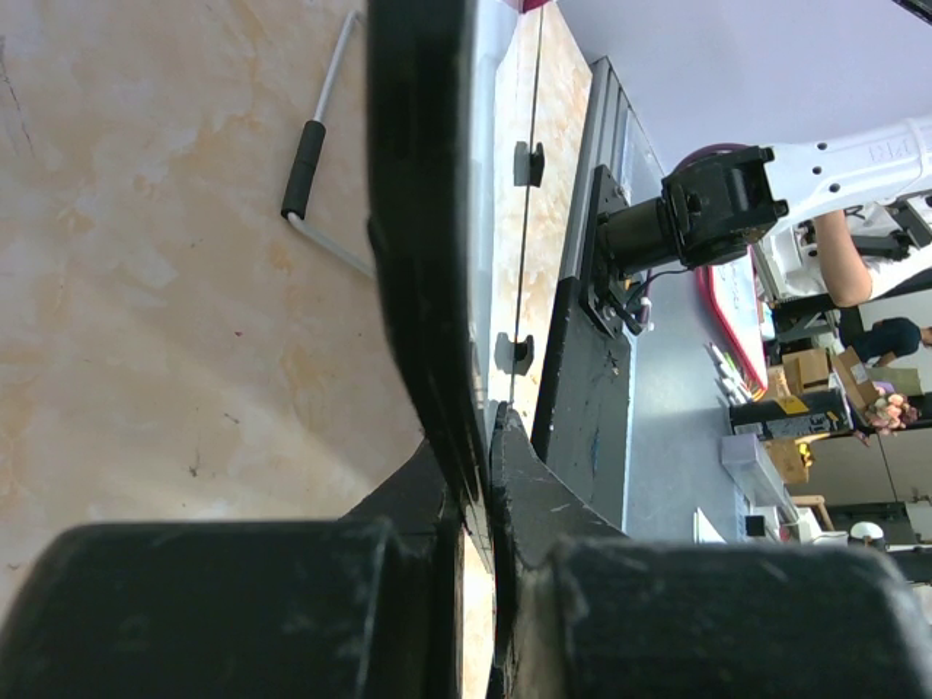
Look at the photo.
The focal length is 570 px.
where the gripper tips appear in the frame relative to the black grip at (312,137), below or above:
below
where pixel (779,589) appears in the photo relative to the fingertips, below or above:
below
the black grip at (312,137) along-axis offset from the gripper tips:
16.7 cm
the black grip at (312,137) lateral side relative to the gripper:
left
